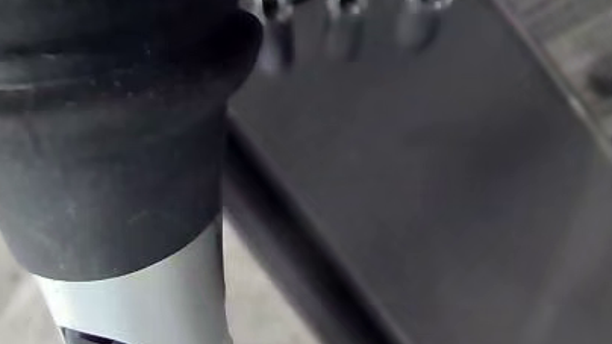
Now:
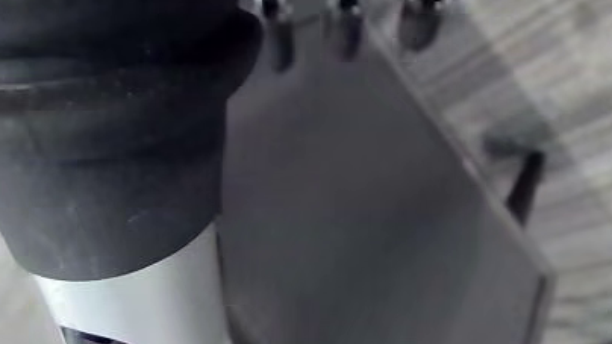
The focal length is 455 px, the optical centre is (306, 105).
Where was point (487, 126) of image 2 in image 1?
[592, 61]
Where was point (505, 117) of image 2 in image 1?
[611, 53]
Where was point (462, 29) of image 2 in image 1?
out of view
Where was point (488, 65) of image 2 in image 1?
out of view
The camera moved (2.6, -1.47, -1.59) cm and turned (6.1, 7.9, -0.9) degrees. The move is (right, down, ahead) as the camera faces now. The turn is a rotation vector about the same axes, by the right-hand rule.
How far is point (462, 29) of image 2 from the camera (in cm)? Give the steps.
Match in image 1: out of view, so can't triangulate
Depth ≈ 68.0 cm
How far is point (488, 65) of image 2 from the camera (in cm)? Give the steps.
Match in image 1: out of view, so can't triangulate
Depth ≈ 68.3 cm
